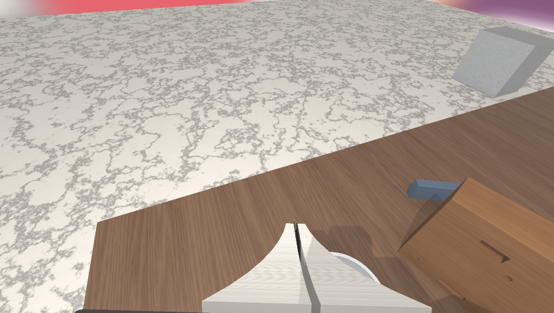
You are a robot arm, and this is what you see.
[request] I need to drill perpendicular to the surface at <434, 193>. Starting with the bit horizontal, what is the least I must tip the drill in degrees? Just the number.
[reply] 0
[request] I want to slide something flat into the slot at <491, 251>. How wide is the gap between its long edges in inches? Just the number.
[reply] 0.4
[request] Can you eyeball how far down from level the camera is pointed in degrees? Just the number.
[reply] 45
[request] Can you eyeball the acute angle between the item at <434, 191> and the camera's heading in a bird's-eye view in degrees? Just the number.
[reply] 85
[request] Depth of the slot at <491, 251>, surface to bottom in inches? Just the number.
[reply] 0.3
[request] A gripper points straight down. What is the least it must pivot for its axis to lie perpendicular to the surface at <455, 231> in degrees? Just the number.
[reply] 90
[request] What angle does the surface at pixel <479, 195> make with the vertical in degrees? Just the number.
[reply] 90
